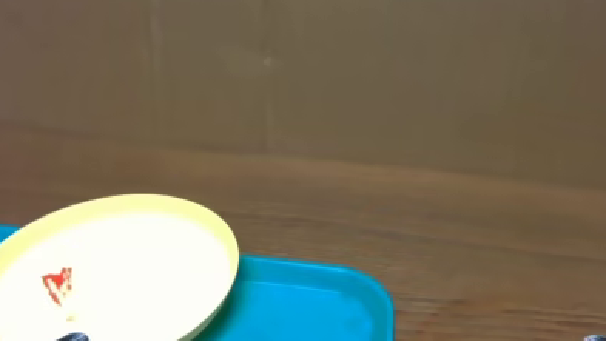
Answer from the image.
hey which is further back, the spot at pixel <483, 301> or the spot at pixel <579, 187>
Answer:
spot at pixel <579, 187>
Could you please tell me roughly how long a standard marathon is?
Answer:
About 42 kilometres
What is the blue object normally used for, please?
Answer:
Carrying or holding items
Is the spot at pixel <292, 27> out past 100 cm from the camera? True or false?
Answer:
False.
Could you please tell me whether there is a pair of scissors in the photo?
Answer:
No, there isn't.
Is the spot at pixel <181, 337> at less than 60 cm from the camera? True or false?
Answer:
True.
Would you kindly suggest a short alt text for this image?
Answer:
Yellow-rimmed dish and blue tray on wood
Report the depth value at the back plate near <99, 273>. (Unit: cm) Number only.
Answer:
39.7
